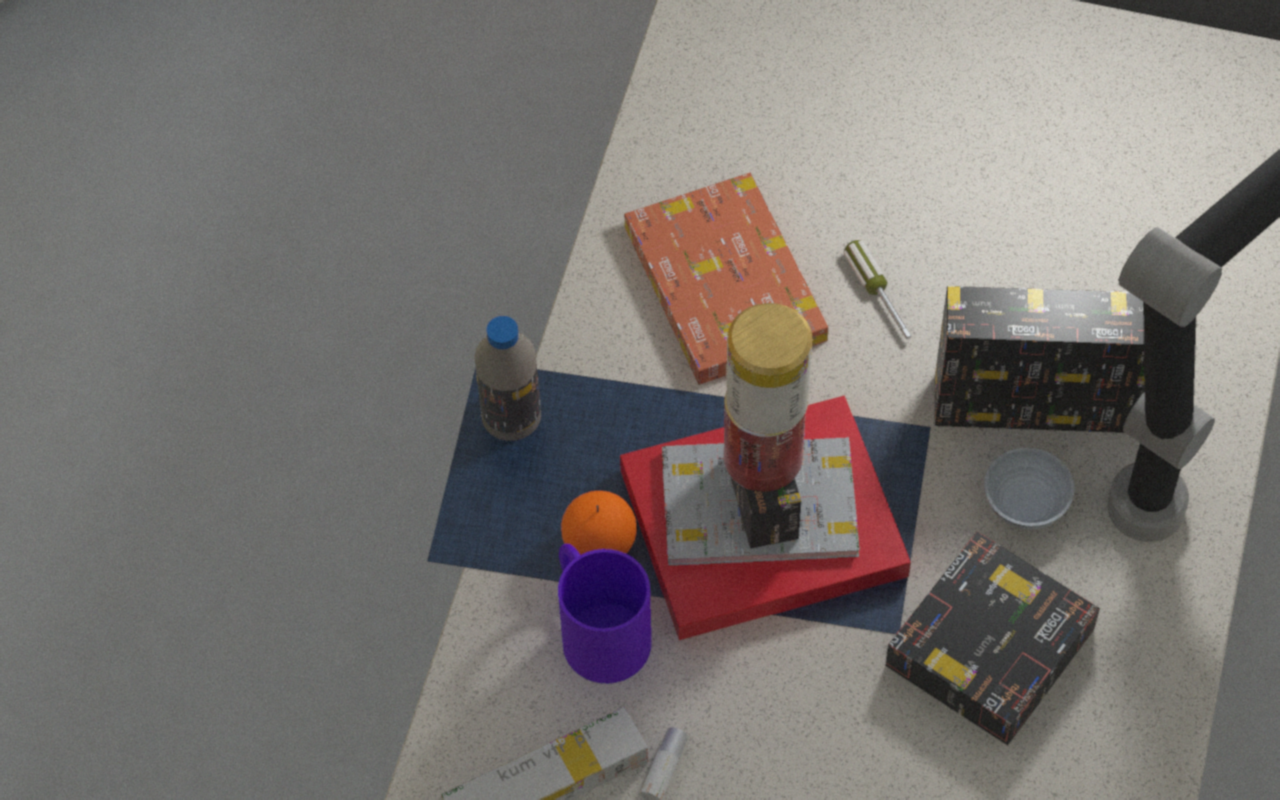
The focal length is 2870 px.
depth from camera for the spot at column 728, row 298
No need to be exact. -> Maybe 2.9 meters.
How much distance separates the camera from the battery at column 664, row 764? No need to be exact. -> Roughly 2.6 meters from the viewpoint.
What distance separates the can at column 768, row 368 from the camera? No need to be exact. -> Looks like 2.5 meters.
